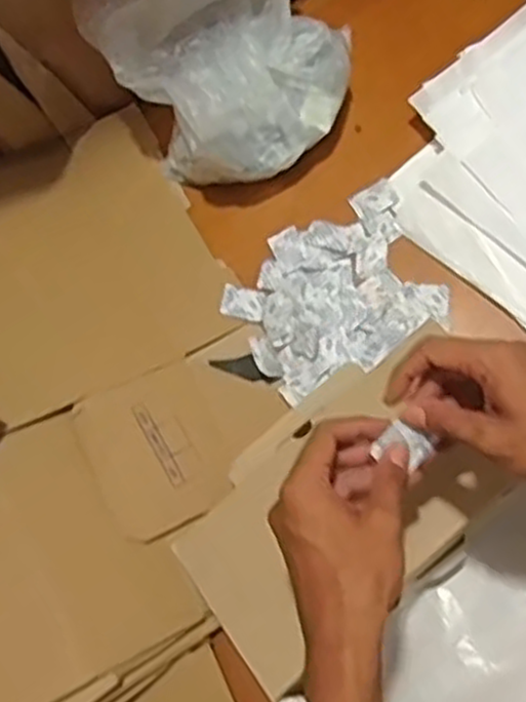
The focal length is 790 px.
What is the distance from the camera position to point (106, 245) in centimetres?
82.2

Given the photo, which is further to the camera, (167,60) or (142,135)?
(142,135)

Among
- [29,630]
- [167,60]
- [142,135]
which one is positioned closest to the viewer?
[29,630]

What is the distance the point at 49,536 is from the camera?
65.3 cm

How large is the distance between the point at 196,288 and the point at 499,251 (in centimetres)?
31.8

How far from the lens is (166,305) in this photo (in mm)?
832

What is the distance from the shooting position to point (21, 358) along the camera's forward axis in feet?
2.56

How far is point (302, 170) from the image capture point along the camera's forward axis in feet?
2.46

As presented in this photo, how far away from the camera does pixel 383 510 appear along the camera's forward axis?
0.44 m

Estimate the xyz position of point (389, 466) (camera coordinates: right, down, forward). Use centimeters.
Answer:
(7.6, 6.9, 47.2)

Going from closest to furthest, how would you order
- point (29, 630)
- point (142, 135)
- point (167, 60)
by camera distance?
1. point (29, 630)
2. point (167, 60)
3. point (142, 135)

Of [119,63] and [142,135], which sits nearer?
[119,63]

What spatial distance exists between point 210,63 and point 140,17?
6.8 centimetres

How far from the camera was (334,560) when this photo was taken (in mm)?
418

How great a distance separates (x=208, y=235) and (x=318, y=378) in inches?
7.23

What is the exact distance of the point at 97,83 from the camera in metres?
0.77

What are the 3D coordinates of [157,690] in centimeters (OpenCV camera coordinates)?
(-8.4, 27.2, 64.7)

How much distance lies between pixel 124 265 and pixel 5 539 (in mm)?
304

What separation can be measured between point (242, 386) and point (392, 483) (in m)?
0.28

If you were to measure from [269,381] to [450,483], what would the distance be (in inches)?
8.04

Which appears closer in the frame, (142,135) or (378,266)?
(378,266)

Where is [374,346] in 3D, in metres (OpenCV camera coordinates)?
(0.099, -0.004, 0.693)

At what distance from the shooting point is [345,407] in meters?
0.65
